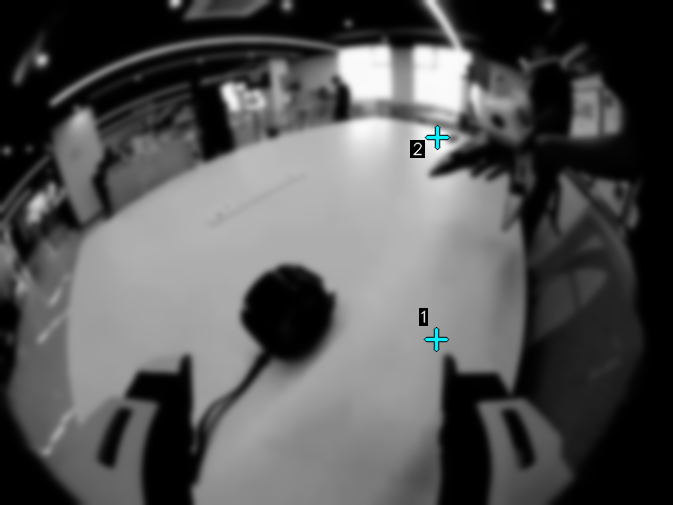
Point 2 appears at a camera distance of 113 cm.
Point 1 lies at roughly 22 cm from the camera.
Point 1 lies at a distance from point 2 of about 136 cm.
